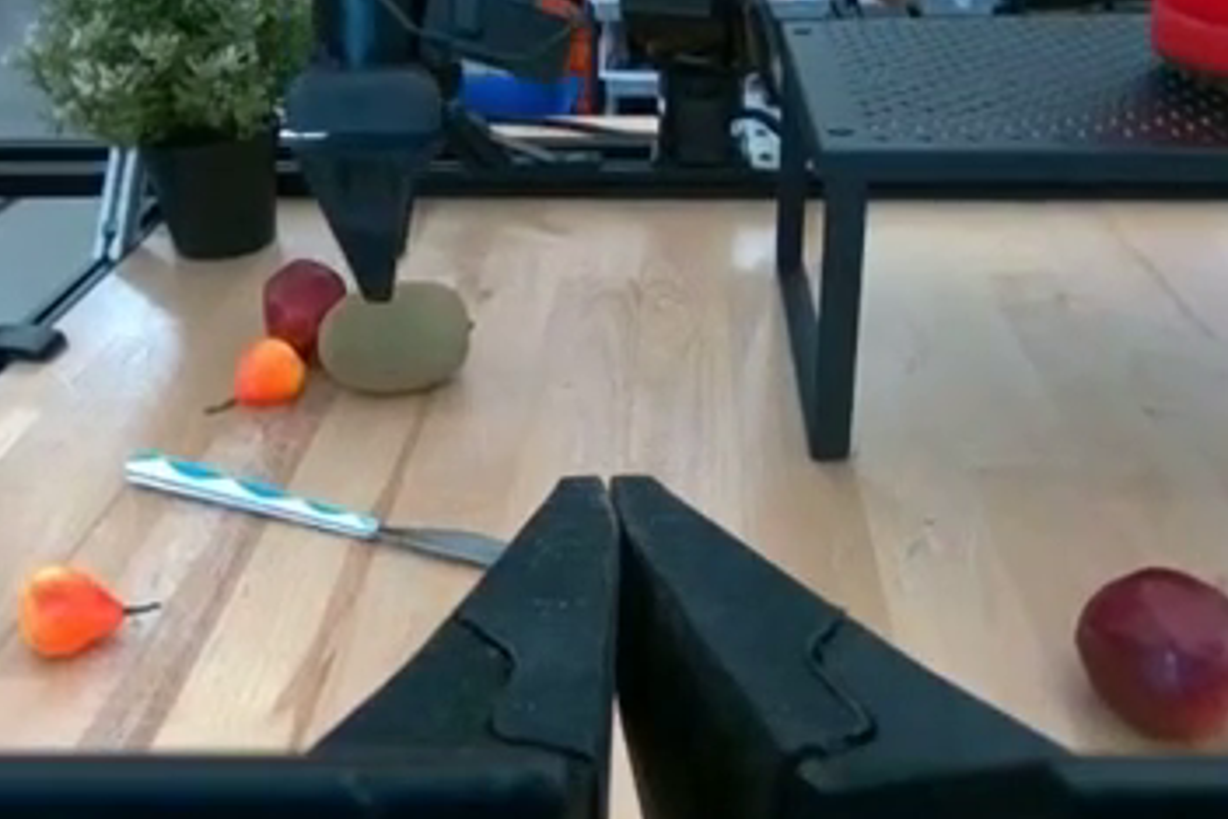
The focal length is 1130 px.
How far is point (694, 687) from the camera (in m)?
0.073
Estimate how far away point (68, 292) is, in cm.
67.5
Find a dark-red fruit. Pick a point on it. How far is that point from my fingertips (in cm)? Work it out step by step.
Where the fingertips would meet: pixel (604, 519), depth ≈ 10.9 cm
Dark-red fruit: pixel (1166, 635), depth ≈ 32.1 cm
Forward = object depth - fingertip depth = 32.1 - 10.9 = 21.2 cm
Right of the fingertips ≈ 18.2 cm
Down from the fingertips ≈ 7.0 cm
Total distance = sqrt(forward^2 + right^2 + down^2) = sqrt(21.2^2 + 18.2^2 + 7.0^2) = 28.8 cm
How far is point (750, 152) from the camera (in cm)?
76.4
